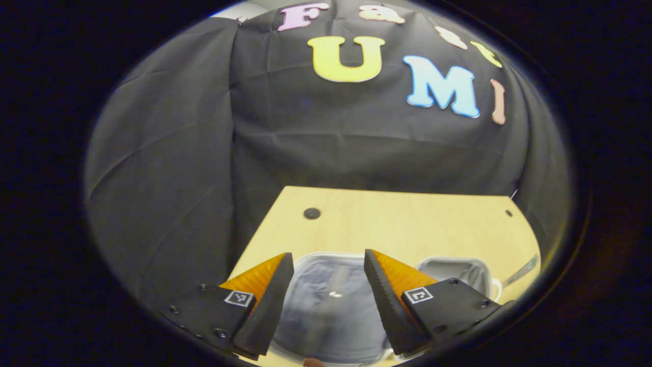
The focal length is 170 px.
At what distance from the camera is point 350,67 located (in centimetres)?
55.3

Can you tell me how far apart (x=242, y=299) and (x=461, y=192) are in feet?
3.660

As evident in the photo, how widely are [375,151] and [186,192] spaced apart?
975 mm

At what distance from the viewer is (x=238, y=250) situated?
951 millimetres

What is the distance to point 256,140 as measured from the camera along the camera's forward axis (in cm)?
85.6

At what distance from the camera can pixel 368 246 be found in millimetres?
412

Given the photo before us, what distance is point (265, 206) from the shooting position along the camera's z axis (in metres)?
1.103

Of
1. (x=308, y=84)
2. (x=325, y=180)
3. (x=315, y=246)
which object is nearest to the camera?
(x=315, y=246)

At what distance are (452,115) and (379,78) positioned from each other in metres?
0.418

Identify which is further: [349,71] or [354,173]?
[354,173]

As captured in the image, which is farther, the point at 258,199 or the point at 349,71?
the point at 258,199

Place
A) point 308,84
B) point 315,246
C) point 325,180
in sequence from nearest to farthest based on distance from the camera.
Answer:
point 315,246 → point 308,84 → point 325,180

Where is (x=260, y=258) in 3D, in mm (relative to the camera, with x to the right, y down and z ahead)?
(-177, 222, 380)

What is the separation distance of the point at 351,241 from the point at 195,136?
0.896 metres

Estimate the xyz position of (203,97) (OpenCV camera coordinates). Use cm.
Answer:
(-65.9, -54.5, 56.1)

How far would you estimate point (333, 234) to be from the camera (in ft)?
1.506

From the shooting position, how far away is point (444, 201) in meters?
0.550

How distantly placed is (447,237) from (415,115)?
614 mm

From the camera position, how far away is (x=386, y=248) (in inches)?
15.70

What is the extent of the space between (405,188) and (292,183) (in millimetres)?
648

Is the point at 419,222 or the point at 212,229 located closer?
the point at 419,222

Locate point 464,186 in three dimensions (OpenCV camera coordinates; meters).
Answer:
(0.840, -0.001, 0.721)

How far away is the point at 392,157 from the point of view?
752mm
